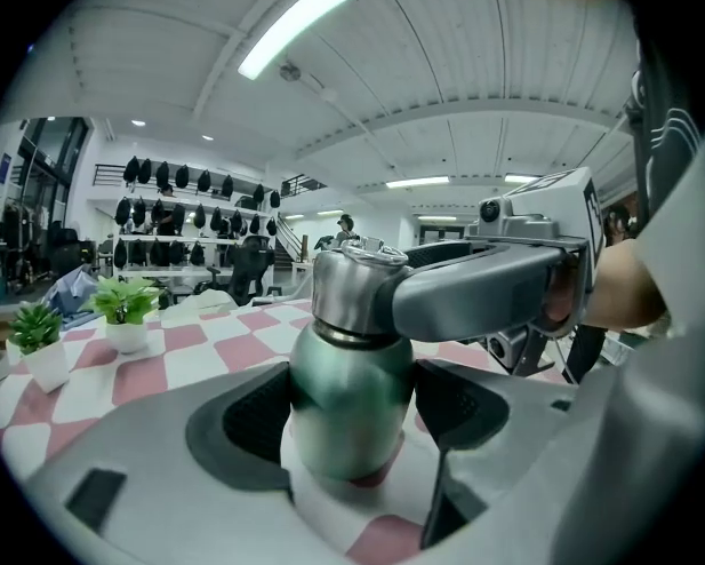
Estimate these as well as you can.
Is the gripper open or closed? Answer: Partly open, around an object
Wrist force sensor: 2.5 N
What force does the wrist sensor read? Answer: The wrist sensor reads 2.5 N.
Let me know the depth of point (297, 162). No need to be exact. Answer: 290 centimetres
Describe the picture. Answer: A gripper's jaws are around a green metal bottle with a silver top on a pink and white checked table, with potted plants to the left and a large room with shelves behind.
Tell me how far into the scene the lid at (353, 288) sits, measured from the camera. No need to be exact. Answer: 8 centimetres
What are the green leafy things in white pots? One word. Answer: Plants
